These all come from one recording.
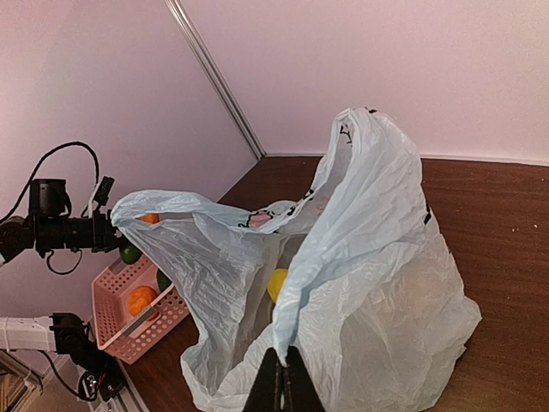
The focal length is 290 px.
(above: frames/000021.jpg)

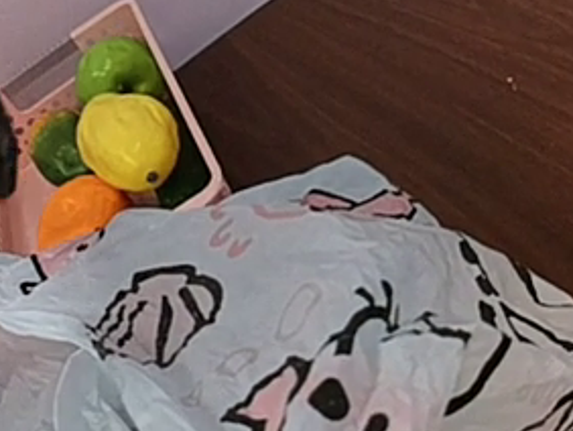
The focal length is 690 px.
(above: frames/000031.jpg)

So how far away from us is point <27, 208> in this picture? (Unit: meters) 0.582 meters
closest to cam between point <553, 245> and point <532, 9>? point <553, 245>
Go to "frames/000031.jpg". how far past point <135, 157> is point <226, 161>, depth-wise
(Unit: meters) 0.090 meters
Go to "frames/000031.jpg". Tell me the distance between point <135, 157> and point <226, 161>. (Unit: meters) 0.104 meters
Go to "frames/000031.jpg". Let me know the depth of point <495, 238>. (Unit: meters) 0.382 meters
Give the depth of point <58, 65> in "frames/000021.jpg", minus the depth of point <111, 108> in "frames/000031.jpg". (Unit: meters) 0.090 meters
